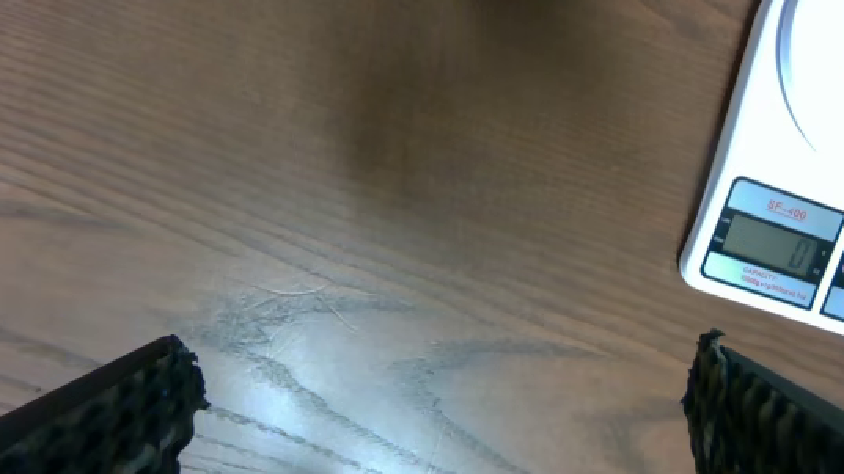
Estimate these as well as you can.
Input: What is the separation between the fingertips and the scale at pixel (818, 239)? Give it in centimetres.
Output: 25.8 cm.
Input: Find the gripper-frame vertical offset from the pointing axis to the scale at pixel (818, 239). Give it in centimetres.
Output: Down: 6.5 cm.
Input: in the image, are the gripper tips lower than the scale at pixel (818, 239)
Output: Yes.
